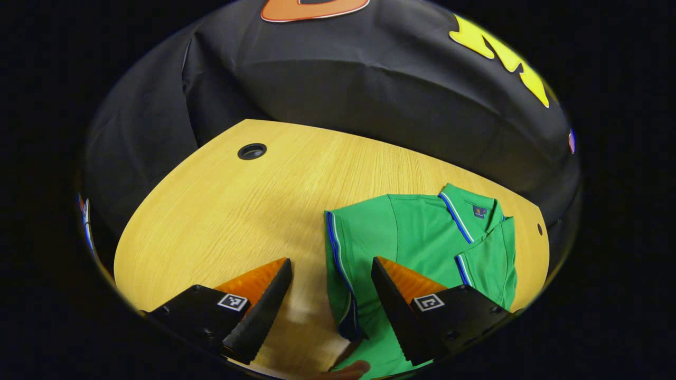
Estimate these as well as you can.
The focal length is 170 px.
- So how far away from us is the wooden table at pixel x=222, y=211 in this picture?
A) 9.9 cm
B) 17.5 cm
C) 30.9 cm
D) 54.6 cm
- B) 17.5 cm
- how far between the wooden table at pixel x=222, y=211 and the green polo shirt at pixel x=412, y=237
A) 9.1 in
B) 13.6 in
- A) 9.1 in
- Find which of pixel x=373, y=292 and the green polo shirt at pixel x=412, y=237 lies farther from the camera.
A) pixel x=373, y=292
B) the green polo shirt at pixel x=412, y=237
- B) the green polo shirt at pixel x=412, y=237
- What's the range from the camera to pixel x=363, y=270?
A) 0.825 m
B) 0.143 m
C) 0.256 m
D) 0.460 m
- B) 0.143 m
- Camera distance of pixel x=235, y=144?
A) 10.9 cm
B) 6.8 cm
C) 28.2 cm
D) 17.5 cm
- C) 28.2 cm
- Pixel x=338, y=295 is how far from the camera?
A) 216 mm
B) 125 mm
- B) 125 mm
